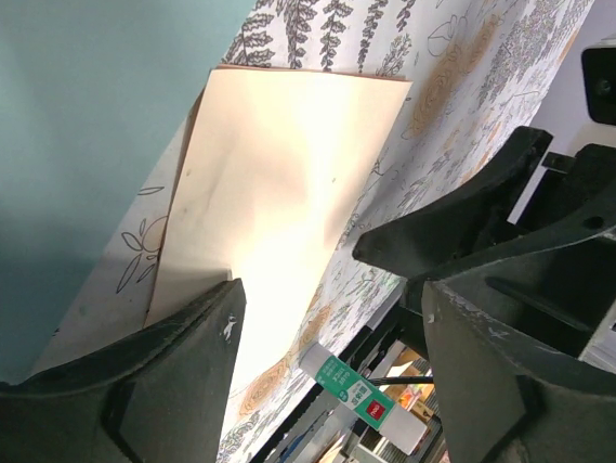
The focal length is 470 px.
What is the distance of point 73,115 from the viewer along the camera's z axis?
7.5cm

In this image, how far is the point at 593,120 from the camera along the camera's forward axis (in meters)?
0.238

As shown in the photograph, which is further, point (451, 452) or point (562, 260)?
point (562, 260)

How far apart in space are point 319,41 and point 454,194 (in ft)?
0.459

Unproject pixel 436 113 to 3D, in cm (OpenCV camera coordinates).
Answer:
(6.5, -6.0, 23.1)

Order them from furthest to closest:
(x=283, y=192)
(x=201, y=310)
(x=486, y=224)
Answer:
(x=486, y=224), (x=283, y=192), (x=201, y=310)

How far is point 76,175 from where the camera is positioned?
81mm

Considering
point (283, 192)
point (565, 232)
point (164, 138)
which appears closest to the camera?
point (164, 138)

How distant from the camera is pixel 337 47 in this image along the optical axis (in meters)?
0.125

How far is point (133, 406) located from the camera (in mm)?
72

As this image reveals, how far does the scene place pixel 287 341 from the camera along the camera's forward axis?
0.777 feet

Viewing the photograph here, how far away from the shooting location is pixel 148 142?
90 mm

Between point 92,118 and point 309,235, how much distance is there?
0.113 m

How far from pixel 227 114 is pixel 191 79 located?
1.5cm

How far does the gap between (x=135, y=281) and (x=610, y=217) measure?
171 millimetres

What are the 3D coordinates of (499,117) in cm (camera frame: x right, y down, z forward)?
(16.2, -9.6, 38.3)

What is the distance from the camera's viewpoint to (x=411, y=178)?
10.27 inches

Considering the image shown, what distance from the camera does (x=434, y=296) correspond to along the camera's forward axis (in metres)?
0.126

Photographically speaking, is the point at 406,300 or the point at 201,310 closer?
the point at 201,310

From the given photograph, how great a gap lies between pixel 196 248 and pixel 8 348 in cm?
4.7

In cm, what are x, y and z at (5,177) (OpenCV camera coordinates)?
(-4.5, -0.8, 7.2)

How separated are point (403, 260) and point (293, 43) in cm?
14.4

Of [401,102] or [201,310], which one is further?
[401,102]
